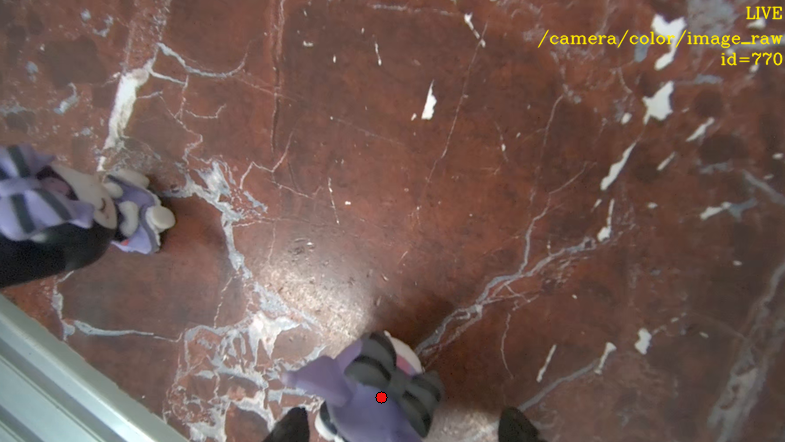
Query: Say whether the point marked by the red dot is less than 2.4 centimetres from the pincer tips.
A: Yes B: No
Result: A: Yes
